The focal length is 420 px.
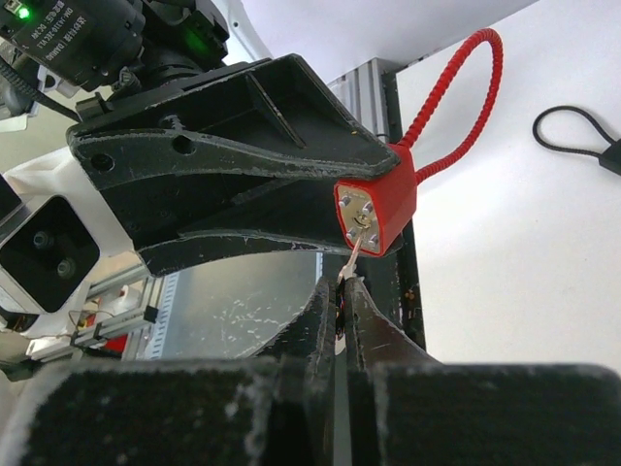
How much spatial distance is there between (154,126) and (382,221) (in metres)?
0.101

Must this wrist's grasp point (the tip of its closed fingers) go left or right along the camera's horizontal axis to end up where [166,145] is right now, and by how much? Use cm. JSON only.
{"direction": "left", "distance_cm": 6.6}

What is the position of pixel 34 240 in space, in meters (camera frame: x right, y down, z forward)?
(-0.116, 0.003, 0.184)

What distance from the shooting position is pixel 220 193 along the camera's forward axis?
211mm

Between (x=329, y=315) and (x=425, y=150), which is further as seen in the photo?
(x=425, y=150)

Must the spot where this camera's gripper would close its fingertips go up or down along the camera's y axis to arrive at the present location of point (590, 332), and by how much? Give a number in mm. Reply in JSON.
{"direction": "down", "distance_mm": 76}

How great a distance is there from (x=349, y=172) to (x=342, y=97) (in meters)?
0.689

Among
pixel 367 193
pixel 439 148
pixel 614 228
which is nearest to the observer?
pixel 367 193

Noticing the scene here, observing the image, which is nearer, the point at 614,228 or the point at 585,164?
the point at 614,228

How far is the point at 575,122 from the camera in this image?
1.573ft

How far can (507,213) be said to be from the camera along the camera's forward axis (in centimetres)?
48.1

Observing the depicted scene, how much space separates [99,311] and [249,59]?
68.4 cm

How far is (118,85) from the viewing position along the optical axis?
23.1 cm

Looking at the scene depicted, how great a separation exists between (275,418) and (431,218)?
0.536m

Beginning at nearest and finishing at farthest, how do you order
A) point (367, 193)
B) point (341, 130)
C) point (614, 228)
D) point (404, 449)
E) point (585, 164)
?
point (404, 449) < point (367, 193) < point (341, 130) < point (614, 228) < point (585, 164)

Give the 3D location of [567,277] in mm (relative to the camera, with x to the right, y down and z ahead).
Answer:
(264, 45, 407)

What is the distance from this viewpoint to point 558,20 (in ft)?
1.863

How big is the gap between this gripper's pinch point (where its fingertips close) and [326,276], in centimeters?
45.5

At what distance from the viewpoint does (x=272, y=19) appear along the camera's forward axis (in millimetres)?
739

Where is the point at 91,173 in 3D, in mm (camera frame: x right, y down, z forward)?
(-85, -23, 169)

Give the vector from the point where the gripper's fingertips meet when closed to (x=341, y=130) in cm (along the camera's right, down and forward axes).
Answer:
(0.1, -5.9, 1.7)

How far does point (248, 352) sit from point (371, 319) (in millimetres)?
559

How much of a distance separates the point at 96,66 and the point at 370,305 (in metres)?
0.197

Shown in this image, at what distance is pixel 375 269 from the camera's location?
1.836 ft

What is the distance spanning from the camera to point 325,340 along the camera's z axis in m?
0.089

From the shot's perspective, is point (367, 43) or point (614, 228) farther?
point (367, 43)

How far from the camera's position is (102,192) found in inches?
7.28
